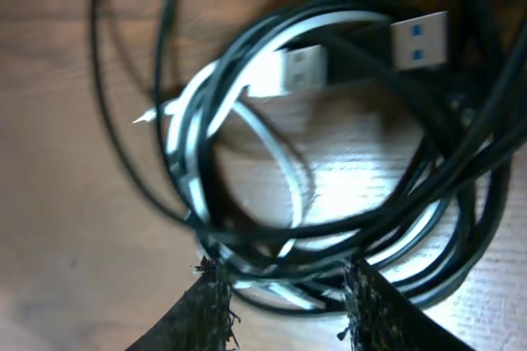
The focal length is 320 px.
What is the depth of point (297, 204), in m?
0.140
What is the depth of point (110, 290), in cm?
22.7
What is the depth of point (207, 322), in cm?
7.7
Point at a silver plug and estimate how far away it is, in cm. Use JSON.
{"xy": [420, 40], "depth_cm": 8.8}
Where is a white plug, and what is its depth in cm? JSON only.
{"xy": [296, 68], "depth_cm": 10.2}
